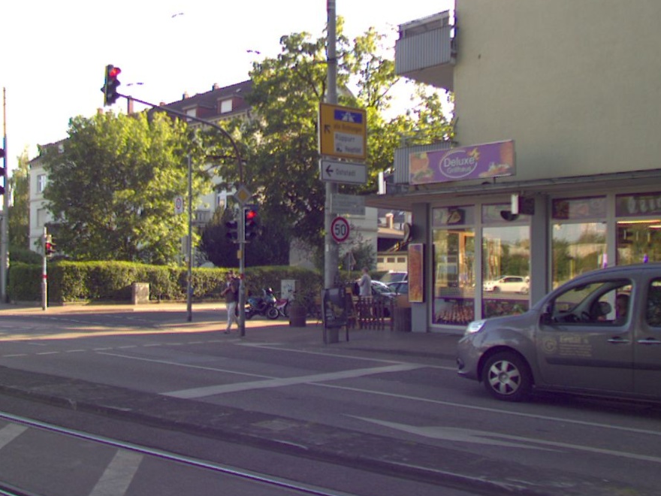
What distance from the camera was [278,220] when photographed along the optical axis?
2776 cm

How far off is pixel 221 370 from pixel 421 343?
19.0ft

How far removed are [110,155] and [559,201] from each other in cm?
2692

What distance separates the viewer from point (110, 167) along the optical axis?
38.0m

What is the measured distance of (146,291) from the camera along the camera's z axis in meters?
36.0

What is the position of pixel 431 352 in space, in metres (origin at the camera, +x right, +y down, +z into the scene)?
(1.94, 2.02, 15.28)

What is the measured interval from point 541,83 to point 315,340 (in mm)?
7557

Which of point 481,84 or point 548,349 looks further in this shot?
point 481,84

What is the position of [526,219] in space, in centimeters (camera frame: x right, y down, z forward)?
(427, -60, 1739)

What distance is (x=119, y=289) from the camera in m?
35.1

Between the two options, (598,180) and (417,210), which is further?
(417,210)

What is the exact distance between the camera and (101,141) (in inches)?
1498

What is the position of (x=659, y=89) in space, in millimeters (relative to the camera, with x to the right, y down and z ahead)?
(6269, -2991, 15574)

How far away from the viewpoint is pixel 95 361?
1248cm

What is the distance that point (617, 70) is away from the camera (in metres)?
16.1

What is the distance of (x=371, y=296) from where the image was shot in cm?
2496

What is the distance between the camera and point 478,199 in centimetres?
1817

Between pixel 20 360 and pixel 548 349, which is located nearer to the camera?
pixel 548 349

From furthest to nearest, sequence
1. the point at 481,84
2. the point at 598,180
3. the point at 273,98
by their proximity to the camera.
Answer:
1. the point at 273,98
2. the point at 481,84
3. the point at 598,180

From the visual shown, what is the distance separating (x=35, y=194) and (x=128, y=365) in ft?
230

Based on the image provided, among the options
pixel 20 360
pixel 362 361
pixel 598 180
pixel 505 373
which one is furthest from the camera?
pixel 598 180

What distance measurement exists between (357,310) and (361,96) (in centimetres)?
1183

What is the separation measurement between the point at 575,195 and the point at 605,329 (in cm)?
798
